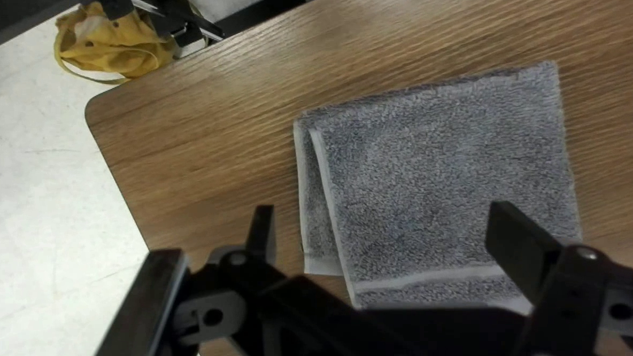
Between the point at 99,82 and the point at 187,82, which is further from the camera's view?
the point at 99,82

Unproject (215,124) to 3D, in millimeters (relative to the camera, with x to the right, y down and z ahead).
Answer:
(-81, -43, 317)

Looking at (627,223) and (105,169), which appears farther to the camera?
(105,169)

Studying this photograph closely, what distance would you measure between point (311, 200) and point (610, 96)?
236 millimetres

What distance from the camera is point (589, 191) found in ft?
1.004

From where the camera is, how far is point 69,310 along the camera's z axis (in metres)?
1.185

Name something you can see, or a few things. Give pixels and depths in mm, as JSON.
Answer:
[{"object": "towel", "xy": [440, 168], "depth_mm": 302}]

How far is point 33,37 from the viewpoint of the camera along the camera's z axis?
999mm

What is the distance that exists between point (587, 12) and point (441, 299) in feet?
0.789

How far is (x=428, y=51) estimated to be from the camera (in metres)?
0.292

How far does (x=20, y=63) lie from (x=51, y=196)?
360 mm

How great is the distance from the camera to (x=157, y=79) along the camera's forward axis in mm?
314

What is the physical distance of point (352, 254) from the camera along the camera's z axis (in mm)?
319

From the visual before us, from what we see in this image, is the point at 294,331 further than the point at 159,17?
No

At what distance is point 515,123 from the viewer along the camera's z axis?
0.292 m

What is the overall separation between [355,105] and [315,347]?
0.236m

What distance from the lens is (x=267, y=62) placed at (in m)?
0.303

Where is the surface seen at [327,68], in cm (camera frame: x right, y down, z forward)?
(0.8, -8.4, 30.1)
